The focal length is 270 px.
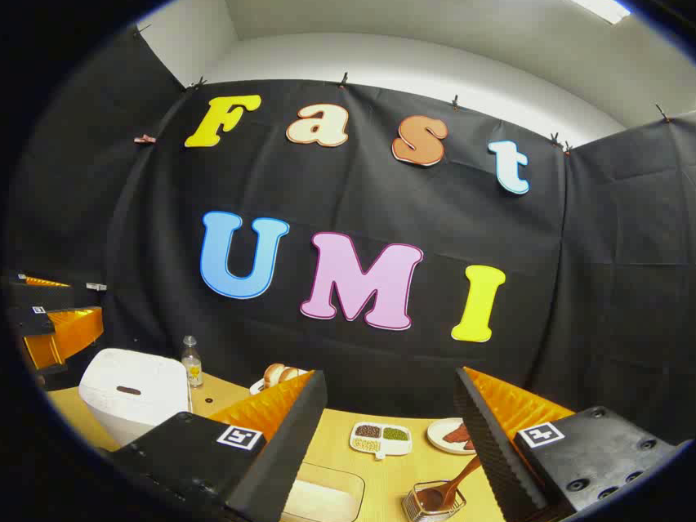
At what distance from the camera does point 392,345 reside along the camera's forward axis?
2.650 feet

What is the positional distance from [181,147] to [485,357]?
149.5 centimetres

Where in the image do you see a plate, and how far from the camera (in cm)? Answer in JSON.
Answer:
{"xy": [450, 435], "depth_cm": 52.0}

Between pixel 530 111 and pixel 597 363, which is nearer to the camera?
pixel 597 363

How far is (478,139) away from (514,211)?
0.373 m

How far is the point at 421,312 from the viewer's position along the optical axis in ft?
2.667

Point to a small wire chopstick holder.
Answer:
(433,506)

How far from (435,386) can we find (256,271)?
30.07 inches

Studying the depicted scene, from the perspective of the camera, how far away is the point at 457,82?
96.9 cm

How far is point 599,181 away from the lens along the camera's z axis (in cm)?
67.3

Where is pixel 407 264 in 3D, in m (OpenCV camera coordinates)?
(0.191, 0.012, 0.826)

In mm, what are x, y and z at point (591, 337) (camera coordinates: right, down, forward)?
(854, 330, 591)

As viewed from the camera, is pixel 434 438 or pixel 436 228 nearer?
pixel 434 438

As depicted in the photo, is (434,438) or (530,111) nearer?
(434,438)

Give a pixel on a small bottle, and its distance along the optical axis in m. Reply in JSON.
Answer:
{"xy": [190, 361], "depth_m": 0.627}

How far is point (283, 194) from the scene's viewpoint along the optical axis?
86.1 centimetres

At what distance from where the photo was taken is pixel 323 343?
82.1 centimetres

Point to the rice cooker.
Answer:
[134, 393]

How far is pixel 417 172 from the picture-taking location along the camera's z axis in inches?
33.61

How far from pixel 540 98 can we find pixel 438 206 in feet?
4.051

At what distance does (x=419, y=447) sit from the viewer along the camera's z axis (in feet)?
1.603
